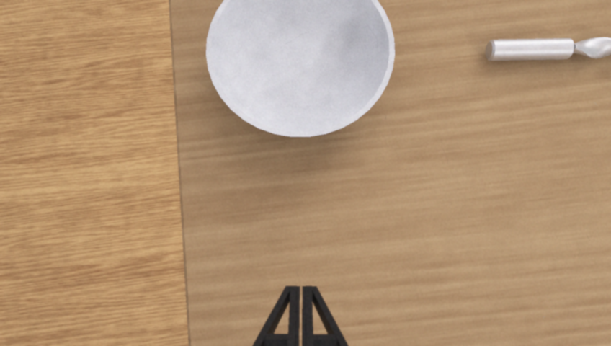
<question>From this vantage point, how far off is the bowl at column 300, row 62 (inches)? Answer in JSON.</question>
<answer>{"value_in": 10.3}</answer>
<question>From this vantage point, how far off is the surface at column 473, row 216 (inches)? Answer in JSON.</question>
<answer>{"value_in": 9.6}</answer>
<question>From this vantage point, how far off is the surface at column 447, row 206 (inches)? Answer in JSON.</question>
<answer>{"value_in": 9.7}</answer>
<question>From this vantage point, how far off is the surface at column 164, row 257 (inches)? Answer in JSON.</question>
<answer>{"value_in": 43.6}</answer>
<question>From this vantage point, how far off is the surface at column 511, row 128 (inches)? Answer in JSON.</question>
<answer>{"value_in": 10.1}</answer>
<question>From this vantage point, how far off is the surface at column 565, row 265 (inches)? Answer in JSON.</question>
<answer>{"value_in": 9.4}</answer>
